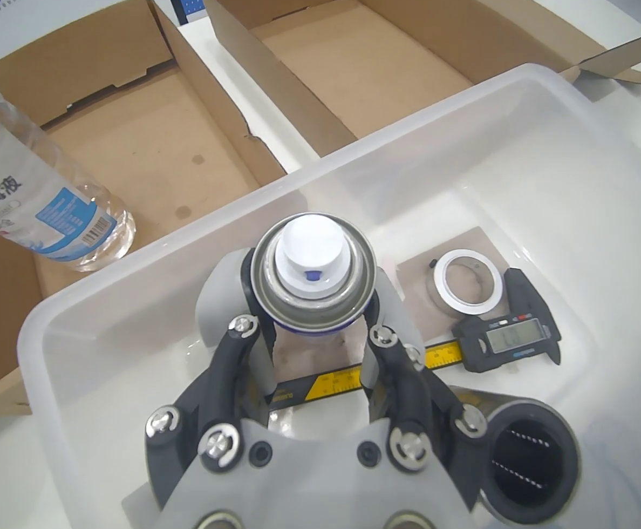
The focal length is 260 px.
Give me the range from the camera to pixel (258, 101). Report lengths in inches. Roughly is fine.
11
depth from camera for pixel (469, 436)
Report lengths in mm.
67
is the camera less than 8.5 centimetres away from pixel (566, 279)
No.
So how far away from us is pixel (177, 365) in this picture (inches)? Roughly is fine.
7
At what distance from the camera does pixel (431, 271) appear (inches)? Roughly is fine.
8
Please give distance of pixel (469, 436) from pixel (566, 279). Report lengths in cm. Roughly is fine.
21
